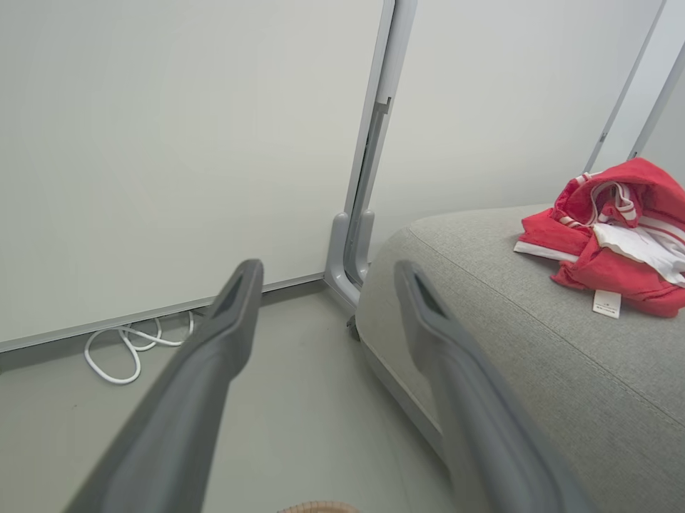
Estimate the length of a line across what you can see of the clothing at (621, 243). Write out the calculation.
Physical size: about 15.4 cm
Edge pixels: (588, 288), (671, 178)
Apparent size = sqrt((671 - 588)^2 + (288 - 178)^2) = 138 px
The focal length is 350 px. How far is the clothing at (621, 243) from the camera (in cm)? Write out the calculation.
Distance from the camera = focal length * physical size / apparent size = 350 * 15.4 / 138 = 39.1 cm
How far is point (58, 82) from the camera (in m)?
0.432
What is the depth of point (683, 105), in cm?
109.4
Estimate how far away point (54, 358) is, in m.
0.621
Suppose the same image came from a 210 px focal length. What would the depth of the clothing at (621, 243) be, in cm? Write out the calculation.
Distance from the camera = focal length * physical size / apparent size = 210 * 15.4 / 138 = 23.4 cm
